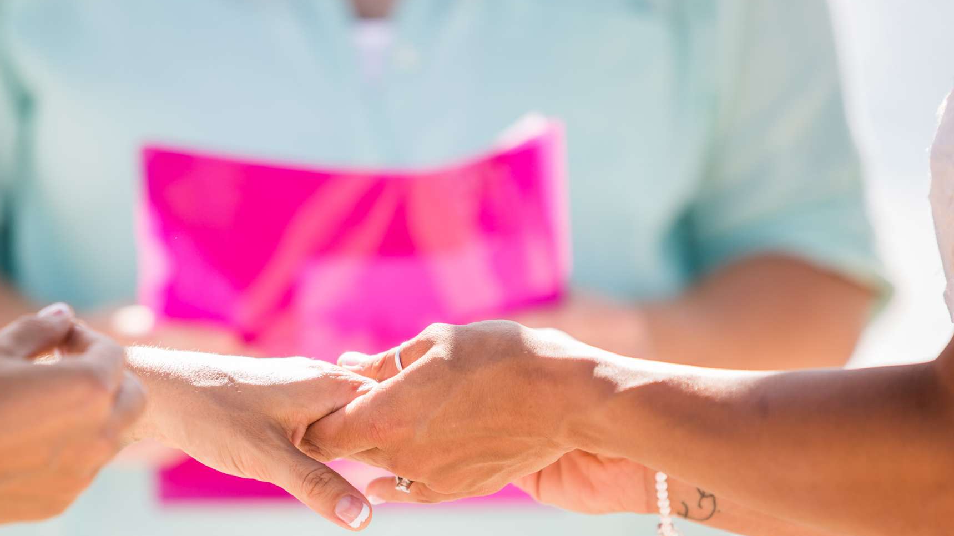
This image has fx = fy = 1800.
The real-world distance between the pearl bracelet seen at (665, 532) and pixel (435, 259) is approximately 22cm.
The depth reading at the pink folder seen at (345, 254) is 104cm.
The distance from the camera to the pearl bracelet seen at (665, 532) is 93cm.
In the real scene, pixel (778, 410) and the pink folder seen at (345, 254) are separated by 32cm, point to point.
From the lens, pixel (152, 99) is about 112cm away.
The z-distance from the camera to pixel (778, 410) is 80cm.
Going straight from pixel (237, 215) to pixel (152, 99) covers 13cm.
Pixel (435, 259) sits 105cm from the camera.
